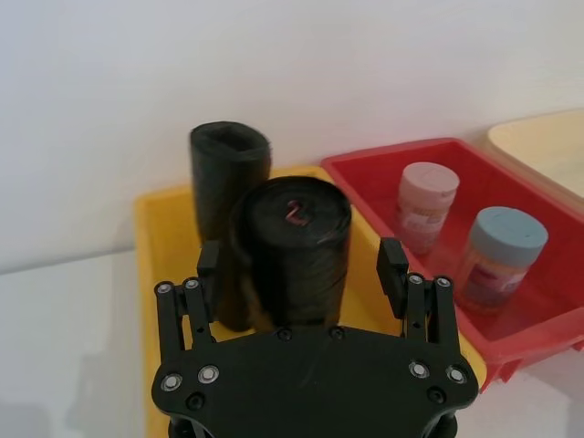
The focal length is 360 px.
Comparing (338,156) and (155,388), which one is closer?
(155,388)

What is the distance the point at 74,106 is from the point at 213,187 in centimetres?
14.5

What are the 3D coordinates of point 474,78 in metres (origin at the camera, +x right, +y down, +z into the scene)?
(0.203, -0.158, 0.395)

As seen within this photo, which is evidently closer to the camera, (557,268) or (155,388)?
(155,388)

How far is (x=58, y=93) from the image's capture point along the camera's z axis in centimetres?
24.5

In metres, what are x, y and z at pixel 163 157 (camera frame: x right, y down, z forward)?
(-0.106, -0.052, 0.299)

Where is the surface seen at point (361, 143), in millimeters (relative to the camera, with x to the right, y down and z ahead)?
(75, -81, 379)

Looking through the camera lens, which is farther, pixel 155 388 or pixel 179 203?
pixel 179 203

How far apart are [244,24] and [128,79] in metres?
0.095

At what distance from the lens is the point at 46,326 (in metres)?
0.262

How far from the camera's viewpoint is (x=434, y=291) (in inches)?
5.85

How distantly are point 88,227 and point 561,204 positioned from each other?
42.5 centimetres

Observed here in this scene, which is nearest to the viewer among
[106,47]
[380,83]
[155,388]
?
[155,388]

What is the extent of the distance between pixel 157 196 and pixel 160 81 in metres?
0.093

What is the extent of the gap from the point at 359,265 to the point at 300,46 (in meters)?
0.187

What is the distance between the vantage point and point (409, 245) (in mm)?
364

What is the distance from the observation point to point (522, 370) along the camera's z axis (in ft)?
0.911

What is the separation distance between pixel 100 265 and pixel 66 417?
0.128 meters

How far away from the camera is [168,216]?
1.005 ft

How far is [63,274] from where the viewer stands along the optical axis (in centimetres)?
30.1

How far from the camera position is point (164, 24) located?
0.815ft

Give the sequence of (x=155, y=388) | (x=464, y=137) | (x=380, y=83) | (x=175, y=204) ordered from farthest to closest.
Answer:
(x=464, y=137) → (x=380, y=83) → (x=175, y=204) → (x=155, y=388)

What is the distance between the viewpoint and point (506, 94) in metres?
0.429
